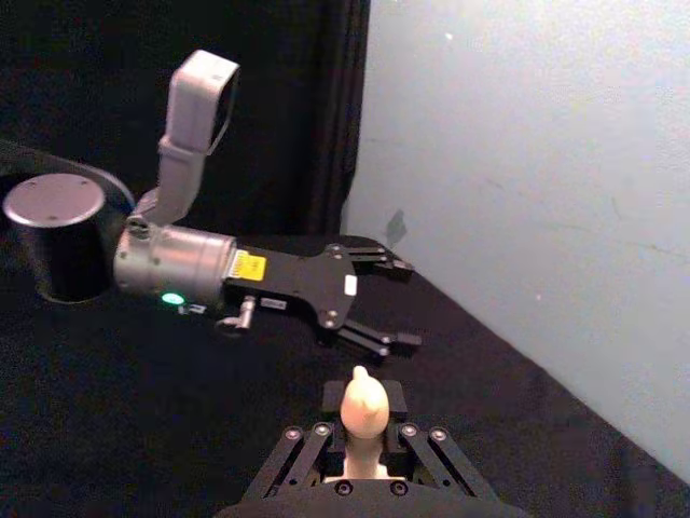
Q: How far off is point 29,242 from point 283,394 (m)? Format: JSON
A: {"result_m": 0.235}
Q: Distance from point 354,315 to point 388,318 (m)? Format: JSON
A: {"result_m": 0.046}
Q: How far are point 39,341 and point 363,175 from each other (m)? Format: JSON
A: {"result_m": 0.651}
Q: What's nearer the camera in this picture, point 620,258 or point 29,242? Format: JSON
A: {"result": "point 29,242"}
